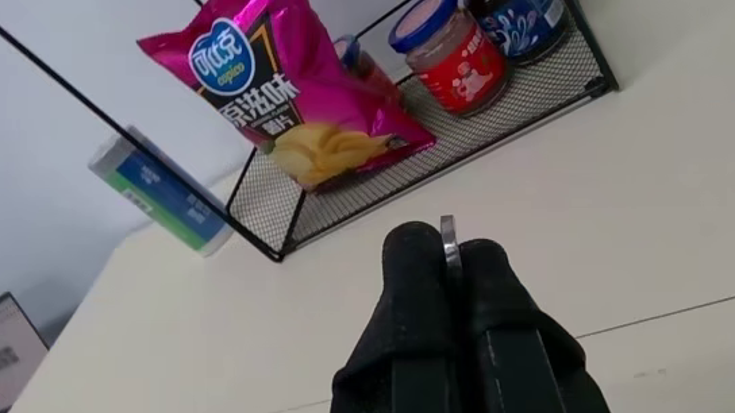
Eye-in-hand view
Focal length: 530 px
### The jam jar at [442, 41] — real length, in cm? Roughly is fine.
About 9 cm.

### To grasp the jam jar at [442, 41], what opening width is needed, in cm? Roughly is fine.
About 5 cm.

### What depth does the camera see the jam jar at [442, 41] at, in cm? Roughly is fine.
About 37 cm.

